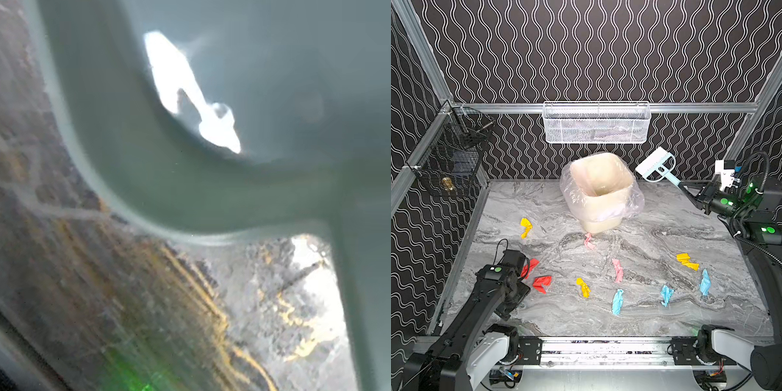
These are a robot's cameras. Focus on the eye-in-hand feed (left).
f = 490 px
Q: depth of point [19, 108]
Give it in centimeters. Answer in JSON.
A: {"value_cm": 13.8}
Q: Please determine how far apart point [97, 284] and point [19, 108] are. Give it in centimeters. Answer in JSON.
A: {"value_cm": 4.6}
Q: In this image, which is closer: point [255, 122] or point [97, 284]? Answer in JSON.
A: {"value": "point [255, 122]"}
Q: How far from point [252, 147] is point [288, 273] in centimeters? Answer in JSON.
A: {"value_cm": 3.3}
